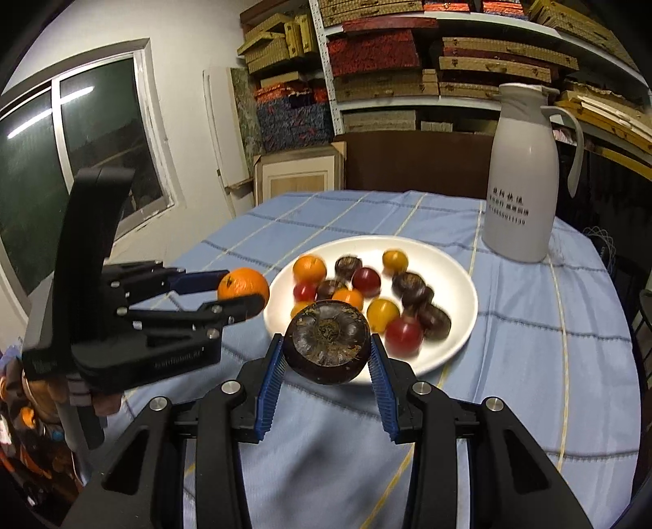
The orange at (243, 285) — depth?
7.3 inches
From this vantage point, how far off is the dark brown mangosteen at (327, 341)?
4.4 inches
From point (206, 130), how far is the orange at (243, 285)?
58.1 inches
How far from the camera would you say point (211, 160) is?
50.3 inches
